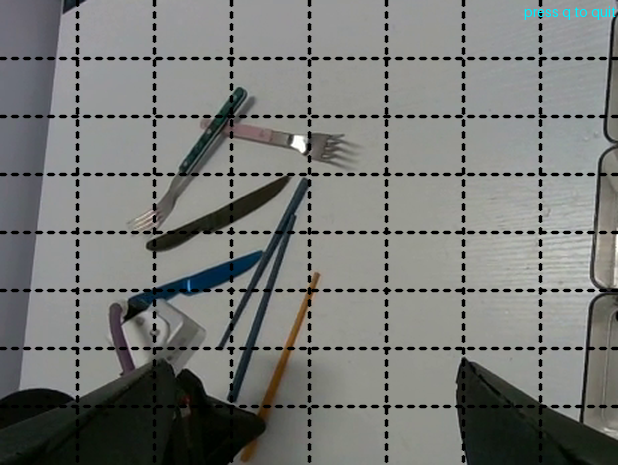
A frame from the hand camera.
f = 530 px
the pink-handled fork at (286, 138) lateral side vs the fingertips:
left
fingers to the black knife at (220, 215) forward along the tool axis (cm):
33.6
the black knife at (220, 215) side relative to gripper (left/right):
left
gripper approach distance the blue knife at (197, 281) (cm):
29.0
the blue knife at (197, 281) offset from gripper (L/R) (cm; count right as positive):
-14.3
